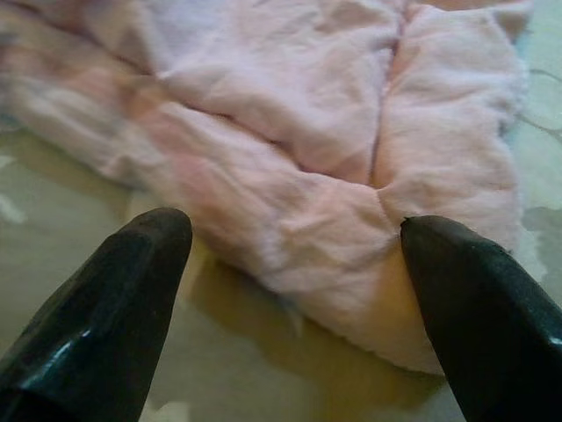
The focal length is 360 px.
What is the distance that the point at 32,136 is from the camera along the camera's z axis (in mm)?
129

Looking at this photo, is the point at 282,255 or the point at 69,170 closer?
the point at 282,255

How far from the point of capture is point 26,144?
12.9 centimetres

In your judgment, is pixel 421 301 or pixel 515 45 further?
pixel 515 45

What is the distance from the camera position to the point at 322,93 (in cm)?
11.1

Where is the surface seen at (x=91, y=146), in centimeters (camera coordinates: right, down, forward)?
(-6.1, -2.1, 11.6)

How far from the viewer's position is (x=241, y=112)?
0.107 meters

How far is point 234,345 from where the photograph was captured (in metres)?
0.109

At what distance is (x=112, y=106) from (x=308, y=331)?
0.096 metres

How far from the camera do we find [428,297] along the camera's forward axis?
0.293 ft

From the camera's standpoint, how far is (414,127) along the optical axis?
4.16 inches

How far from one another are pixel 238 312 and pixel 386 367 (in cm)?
4.8

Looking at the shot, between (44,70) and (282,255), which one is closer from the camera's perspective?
(282,255)

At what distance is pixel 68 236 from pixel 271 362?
0.272 ft

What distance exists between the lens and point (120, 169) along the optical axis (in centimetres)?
11.4

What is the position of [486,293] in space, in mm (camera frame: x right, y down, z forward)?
(40, 16, 66)

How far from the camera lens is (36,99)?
0.390ft

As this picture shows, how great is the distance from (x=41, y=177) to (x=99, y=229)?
31 mm

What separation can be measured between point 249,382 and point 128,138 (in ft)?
0.283

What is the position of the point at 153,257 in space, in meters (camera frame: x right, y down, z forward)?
(-0.024, 0.010, 0.069)

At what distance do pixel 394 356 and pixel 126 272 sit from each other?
7.6 cm
